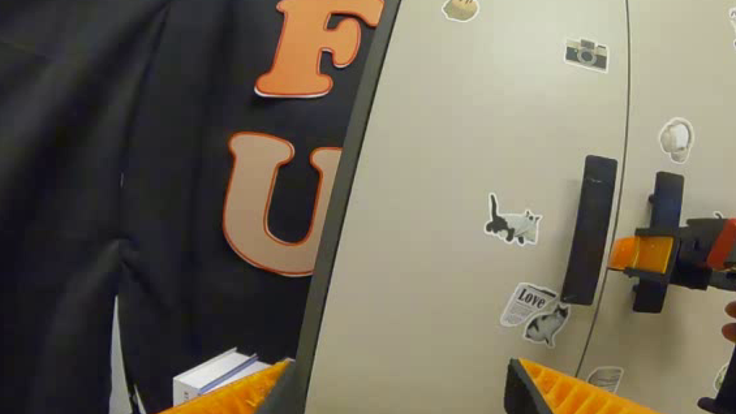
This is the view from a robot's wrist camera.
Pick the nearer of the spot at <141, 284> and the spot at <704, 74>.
the spot at <704, 74>
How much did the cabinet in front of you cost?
Can't tell from a photo
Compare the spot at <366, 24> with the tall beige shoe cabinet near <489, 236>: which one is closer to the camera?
the tall beige shoe cabinet near <489, 236>
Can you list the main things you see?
Beige cabinet, dark handles, stickers, black curtain, orange letters, white box-like object, orange gripper fingers
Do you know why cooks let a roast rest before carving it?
Resting helps the meat hold on to its juices when it is cut.
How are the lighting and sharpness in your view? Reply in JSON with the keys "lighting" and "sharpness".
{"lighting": "adequate indoor light", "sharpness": "slightly soft"}
